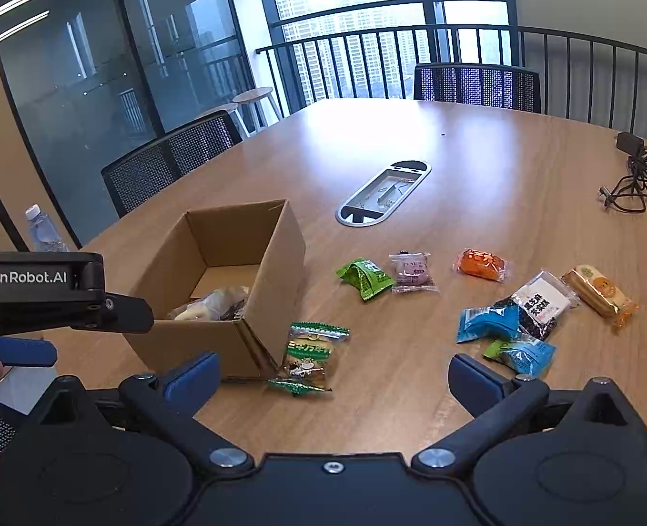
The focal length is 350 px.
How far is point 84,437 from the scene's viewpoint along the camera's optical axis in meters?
0.05

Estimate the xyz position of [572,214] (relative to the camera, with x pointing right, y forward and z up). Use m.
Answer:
(0.397, 0.465, 0.080)

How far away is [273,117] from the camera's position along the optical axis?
2.45 metres

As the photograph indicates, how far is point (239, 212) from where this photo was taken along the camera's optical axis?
464 millimetres

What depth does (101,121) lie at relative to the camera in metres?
1.72

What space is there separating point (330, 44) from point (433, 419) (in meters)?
2.29

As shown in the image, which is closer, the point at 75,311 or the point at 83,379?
the point at 75,311

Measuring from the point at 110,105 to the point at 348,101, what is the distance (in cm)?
153.8

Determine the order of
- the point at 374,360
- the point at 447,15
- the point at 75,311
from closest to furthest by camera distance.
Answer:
the point at 75,311, the point at 374,360, the point at 447,15

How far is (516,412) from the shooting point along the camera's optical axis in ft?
0.22

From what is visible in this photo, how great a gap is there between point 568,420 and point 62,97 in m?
2.31

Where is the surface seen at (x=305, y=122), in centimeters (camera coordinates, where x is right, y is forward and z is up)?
(-5.9, 106.5, 44.2)

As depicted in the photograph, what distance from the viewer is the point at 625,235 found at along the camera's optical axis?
40.1cm

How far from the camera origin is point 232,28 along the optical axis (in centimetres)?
220.1

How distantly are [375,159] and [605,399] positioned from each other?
71.7 cm

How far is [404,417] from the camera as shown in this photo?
29.3 cm

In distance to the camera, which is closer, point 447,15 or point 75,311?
point 75,311

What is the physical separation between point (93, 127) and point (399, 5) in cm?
197.1

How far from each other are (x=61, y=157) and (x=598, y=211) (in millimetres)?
2327

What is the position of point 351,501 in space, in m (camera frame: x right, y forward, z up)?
(0.004, 0.046, -0.037)

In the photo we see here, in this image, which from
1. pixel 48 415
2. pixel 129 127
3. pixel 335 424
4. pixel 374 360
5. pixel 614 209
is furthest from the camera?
pixel 129 127

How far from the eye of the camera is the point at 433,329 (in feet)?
1.20

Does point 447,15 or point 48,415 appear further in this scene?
point 447,15
